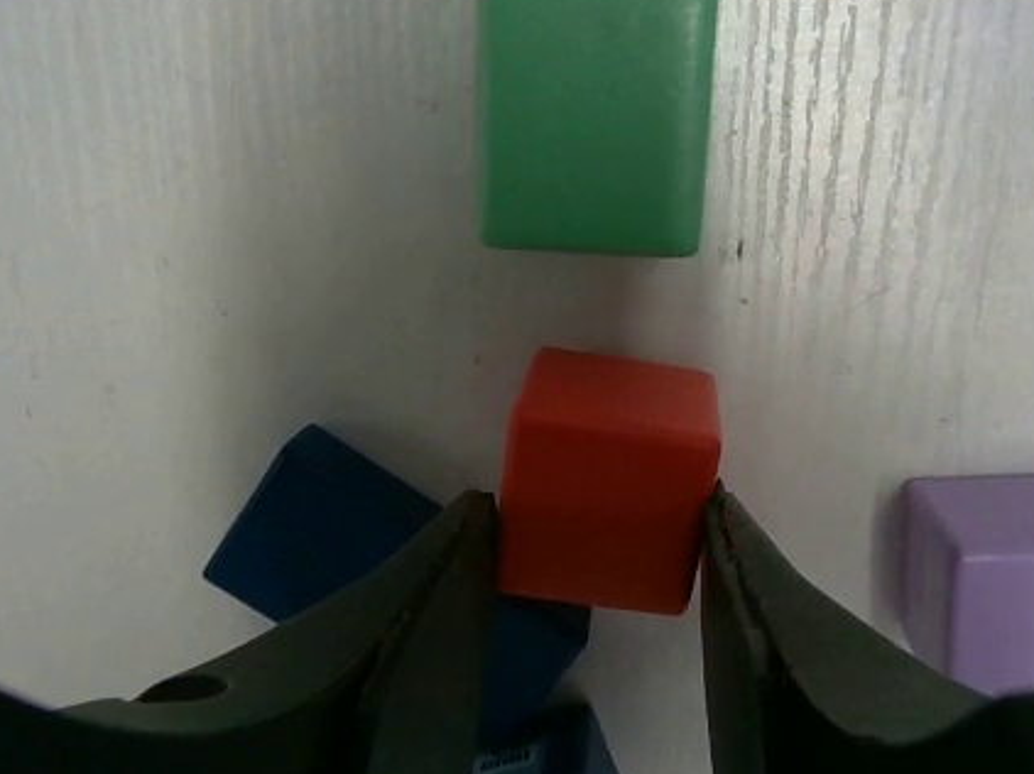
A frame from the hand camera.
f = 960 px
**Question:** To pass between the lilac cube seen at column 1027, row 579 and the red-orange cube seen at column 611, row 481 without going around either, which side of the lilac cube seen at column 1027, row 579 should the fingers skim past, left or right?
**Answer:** left

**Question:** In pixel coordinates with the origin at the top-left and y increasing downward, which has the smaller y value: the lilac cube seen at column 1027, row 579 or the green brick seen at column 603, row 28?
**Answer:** the green brick

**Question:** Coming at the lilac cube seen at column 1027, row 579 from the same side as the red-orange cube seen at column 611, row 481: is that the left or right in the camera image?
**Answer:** left

